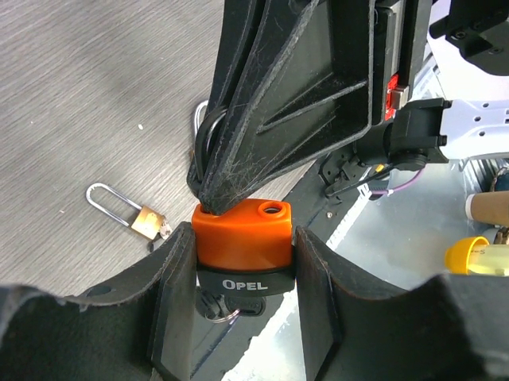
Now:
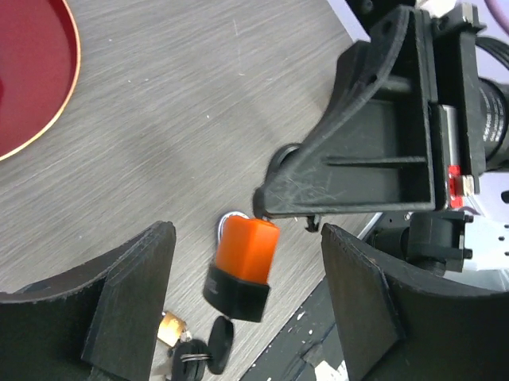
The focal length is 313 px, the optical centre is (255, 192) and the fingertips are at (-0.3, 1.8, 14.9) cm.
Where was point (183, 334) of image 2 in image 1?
[162, 228]
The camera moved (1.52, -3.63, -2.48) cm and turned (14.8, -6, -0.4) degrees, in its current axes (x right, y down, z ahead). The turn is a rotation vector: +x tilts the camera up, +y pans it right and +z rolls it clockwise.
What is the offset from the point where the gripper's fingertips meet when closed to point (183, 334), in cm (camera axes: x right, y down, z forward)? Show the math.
Same point in image 1: (162, 228)
Lens distortion: small, but the parallax is too slight for a reliable depth
Estimated depth ~ 34.9 cm
Right of the camera ~ -8.1 cm
Down from the camera ~ 16.0 cm
Offset = (right, down, depth) - fingertips = (-8.1, 16.0, 34.9) - (-0.3, 1.8, 14.9) = (-7.8, 14.2, 20.0) cm
Is that point where the fingertips would close? no
